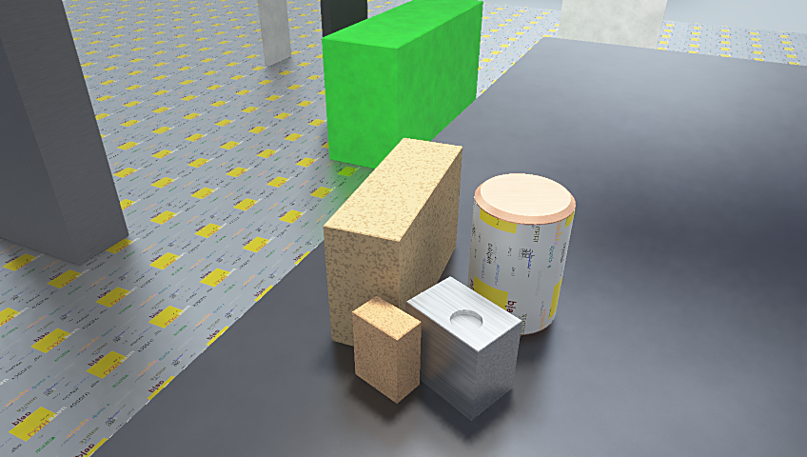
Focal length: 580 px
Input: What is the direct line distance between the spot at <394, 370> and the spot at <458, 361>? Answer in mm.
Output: 44
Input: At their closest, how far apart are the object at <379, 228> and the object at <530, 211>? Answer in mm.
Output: 31
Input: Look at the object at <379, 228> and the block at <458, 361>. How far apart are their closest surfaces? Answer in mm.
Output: 10
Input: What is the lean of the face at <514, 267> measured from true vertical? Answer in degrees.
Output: 0
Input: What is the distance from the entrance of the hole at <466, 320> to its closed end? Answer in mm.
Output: 4
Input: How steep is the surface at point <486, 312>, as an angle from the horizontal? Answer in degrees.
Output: 1
